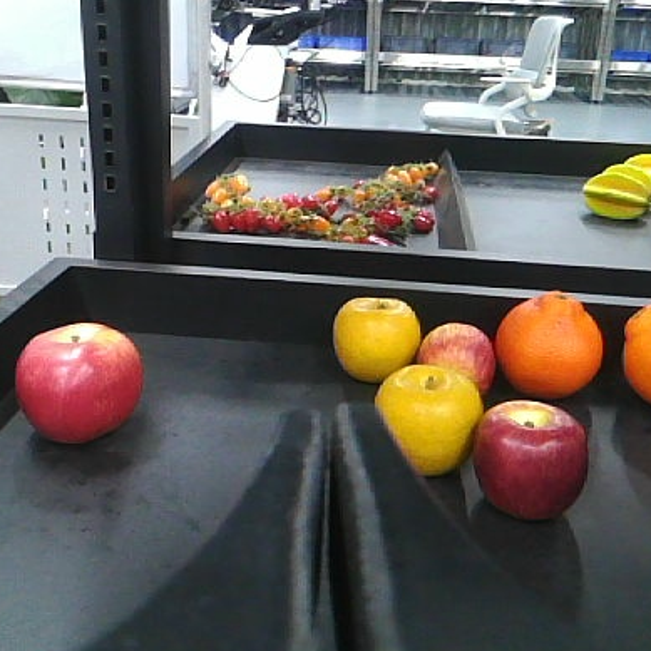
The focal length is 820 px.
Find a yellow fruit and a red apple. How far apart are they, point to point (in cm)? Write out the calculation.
Yellow fruit: pixel (432, 409), depth ≈ 60.9 cm
Red apple: pixel (77, 370), depth ≈ 61.5 cm
Difference across the image ≈ 26.4 cm
Depth difference = 61.5 - 60.9 = 0.6 cm
Straight-line distance = √(difference across the image² + depth difference²) = √(26.4² + 0.6²) = 26.4 cm
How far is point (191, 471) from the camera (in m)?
0.626
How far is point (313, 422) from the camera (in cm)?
11.9
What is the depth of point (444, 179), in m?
1.411
